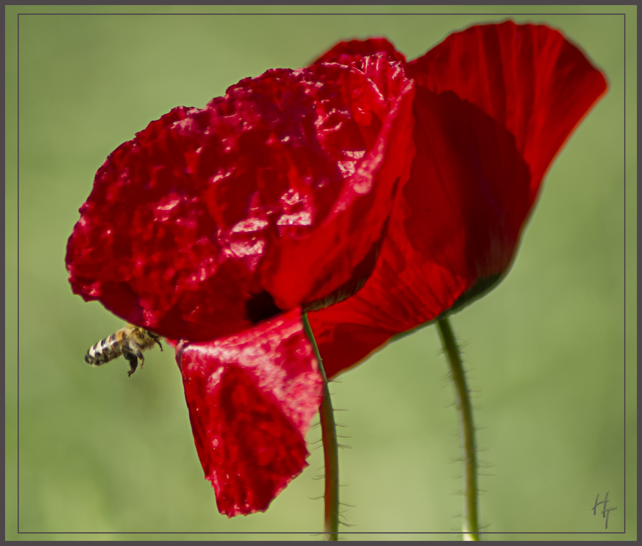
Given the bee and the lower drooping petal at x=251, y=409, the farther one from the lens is the bee.
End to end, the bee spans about 0.5 in.
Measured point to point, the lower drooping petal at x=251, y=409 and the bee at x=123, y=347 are 1.8 in apart.
